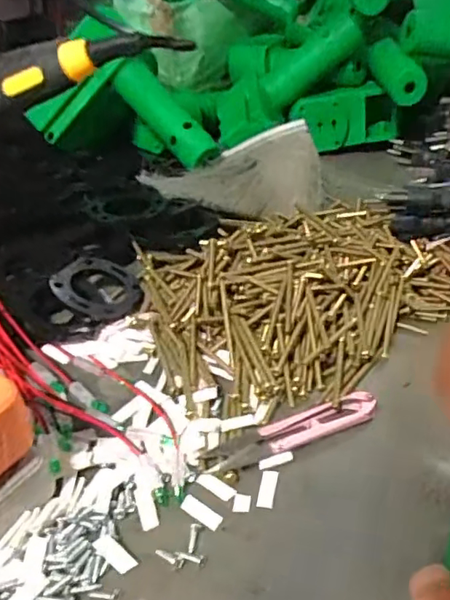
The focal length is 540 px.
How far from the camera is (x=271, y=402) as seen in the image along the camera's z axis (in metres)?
0.303

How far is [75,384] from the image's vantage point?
0.316 meters

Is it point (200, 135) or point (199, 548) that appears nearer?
point (199, 548)

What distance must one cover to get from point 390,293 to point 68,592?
26.1cm

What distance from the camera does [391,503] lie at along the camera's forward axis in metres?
0.247

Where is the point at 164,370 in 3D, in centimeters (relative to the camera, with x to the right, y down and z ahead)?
(-3.5, 4.4, 32.6)

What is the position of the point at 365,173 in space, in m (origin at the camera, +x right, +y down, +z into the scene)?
(0.143, -0.123, 0.559)

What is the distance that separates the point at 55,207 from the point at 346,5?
42.3 cm

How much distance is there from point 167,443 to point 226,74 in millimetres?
501

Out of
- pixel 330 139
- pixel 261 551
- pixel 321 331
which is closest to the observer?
pixel 261 551

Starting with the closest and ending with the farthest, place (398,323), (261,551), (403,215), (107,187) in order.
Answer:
(261,551), (398,323), (403,215), (107,187)

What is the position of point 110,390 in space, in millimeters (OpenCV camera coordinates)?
(-66, 55, 320)

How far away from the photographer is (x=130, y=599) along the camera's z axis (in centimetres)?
21.4

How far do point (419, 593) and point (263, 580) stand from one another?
0.268 ft

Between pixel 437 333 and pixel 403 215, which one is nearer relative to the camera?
pixel 437 333

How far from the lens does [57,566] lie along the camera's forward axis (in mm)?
224

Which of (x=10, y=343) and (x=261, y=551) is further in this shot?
(x=10, y=343)

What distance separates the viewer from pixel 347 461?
0.880ft

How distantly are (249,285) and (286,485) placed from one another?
0.139m

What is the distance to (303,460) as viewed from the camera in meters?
0.268

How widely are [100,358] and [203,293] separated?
0.076 metres

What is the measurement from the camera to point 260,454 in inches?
10.46

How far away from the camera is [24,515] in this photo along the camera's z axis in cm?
23.8
